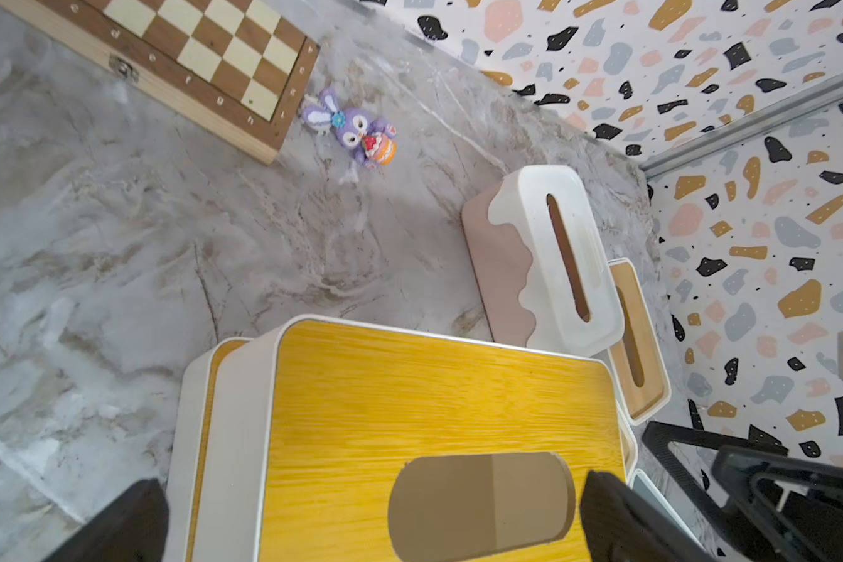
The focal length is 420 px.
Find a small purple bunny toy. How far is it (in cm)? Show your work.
Location: (365, 134)
Edge pixels: (321, 104), (394, 157)
Size in pixels = √((394 - 321)² + (157 - 104)²) = 90 px
Physical size ≈ 8.1 cm
Depth = focal length · physical size / size in pixels = 420 · 8.1 / 90 = 37.8 cm
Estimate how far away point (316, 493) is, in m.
0.138
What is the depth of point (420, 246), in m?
0.448
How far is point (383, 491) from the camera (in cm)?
15.2
